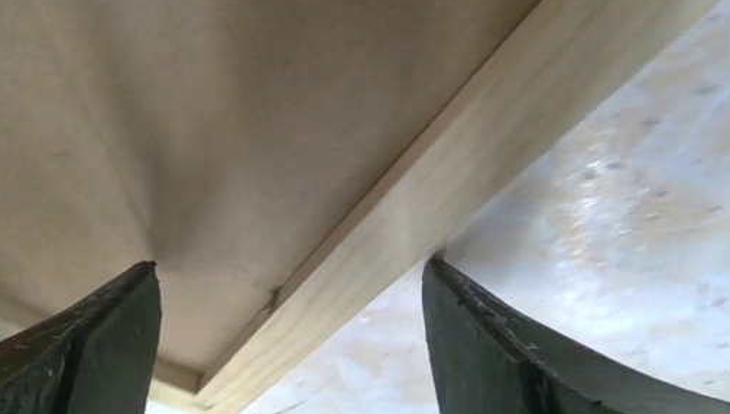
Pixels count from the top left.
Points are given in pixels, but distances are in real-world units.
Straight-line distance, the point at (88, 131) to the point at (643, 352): fourteen centimetres.
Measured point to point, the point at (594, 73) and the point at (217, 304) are eleven centimetres apart.
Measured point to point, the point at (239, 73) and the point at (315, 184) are three centimetres apart.
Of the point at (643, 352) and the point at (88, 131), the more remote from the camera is the point at (643, 352).
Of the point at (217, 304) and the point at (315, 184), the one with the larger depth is the point at (217, 304).
